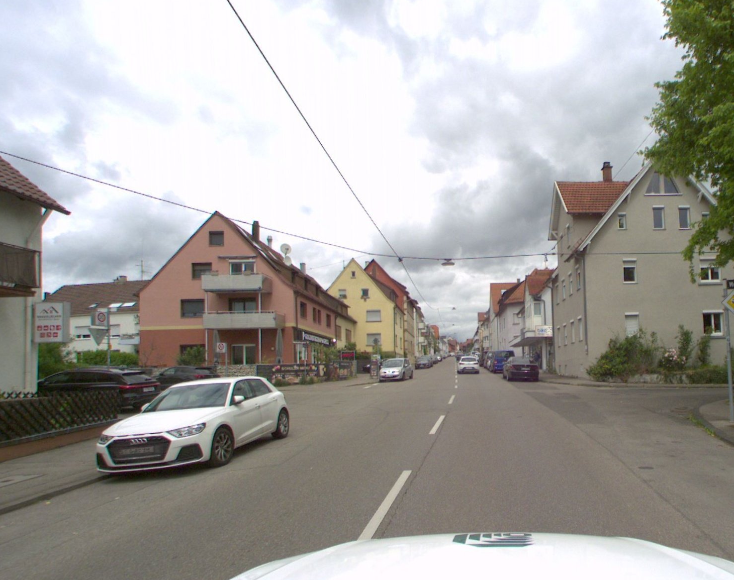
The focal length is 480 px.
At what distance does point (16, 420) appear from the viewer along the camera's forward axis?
10965mm

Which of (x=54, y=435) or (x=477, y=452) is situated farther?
(x=54, y=435)

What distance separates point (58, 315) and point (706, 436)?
16473mm

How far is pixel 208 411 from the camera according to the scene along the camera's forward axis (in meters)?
8.60

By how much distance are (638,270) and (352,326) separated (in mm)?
40509

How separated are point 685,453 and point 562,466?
227cm

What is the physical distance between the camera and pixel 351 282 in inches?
2463

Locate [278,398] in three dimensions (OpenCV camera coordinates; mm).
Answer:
(-1757, 2296, 10791)

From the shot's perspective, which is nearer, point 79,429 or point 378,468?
point 378,468

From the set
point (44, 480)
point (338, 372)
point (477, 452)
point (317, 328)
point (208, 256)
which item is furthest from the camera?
point (317, 328)

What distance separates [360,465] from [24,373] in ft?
40.1

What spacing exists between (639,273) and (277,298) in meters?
26.5

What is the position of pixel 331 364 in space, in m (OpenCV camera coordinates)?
(-2.05, 5.00, 33.66)

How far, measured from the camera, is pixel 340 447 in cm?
878

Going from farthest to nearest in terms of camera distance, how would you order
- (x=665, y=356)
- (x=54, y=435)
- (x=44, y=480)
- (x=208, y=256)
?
1. (x=208, y=256)
2. (x=665, y=356)
3. (x=54, y=435)
4. (x=44, y=480)

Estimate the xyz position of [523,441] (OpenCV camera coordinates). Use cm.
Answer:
(273, 258, 782)

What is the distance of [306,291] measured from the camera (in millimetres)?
46366

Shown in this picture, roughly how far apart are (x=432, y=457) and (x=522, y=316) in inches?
1876

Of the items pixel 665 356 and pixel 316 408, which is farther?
pixel 665 356

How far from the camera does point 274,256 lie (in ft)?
163

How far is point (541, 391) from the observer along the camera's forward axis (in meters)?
18.4

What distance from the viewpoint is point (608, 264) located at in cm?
2439

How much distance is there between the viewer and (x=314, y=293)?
49.4m
